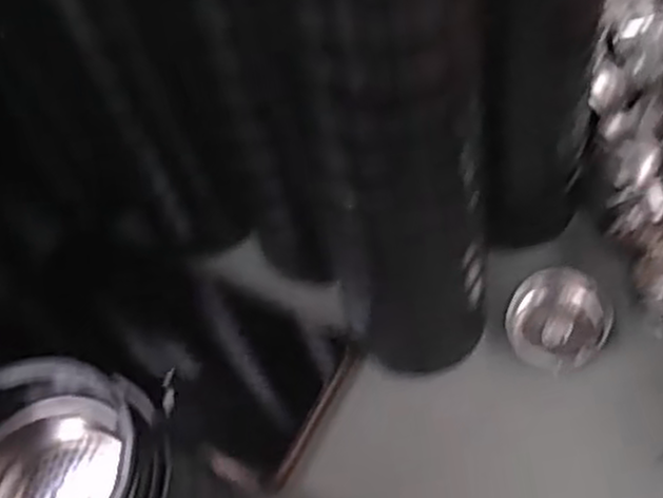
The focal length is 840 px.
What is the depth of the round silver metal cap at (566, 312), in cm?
38.1
